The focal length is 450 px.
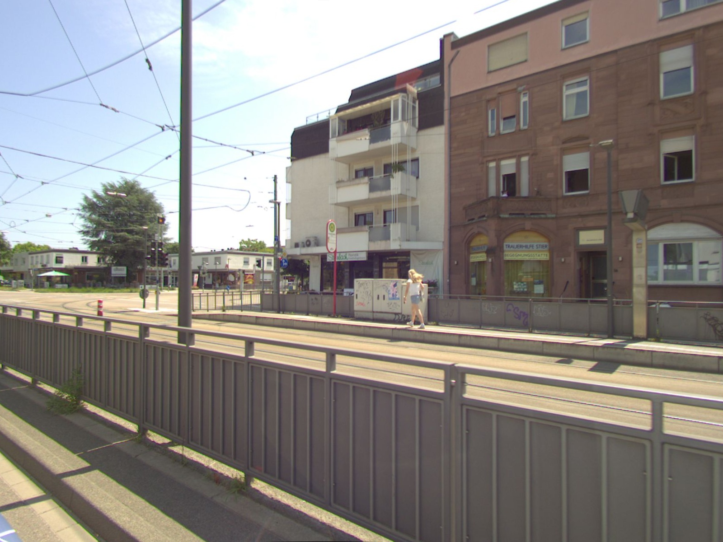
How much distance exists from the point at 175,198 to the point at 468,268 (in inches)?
866

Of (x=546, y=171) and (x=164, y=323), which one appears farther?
(x=546, y=171)

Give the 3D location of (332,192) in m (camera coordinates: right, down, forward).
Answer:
(-1.79, -4.68, 27.58)

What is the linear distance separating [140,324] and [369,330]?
7.70 meters

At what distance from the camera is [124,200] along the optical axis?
72.7m

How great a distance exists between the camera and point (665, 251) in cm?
1961

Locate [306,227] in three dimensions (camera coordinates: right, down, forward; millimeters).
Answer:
(-3912, -2960, 31449)

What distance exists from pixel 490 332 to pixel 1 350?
383 inches

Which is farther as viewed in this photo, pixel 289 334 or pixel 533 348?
pixel 289 334

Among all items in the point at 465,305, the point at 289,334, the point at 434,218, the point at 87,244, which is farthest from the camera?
the point at 87,244

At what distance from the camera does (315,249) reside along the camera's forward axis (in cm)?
2861

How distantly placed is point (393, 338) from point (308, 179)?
21602mm

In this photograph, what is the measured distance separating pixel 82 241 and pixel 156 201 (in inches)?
528

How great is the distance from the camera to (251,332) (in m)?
12.7

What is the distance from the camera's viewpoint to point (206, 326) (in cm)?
1425

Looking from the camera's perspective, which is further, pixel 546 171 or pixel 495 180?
pixel 495 180

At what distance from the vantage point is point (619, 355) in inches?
376

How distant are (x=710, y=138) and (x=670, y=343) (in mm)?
13567

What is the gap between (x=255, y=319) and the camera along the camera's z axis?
16.3 metres

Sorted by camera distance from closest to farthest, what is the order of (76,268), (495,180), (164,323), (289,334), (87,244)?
(289,334), (164,323), (495,180), (87,244), (76,268)

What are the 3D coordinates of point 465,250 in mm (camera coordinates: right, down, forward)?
(5473, -1033, 24390)

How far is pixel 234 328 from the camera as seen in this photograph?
548 inches

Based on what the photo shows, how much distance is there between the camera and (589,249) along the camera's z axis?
77.7ft
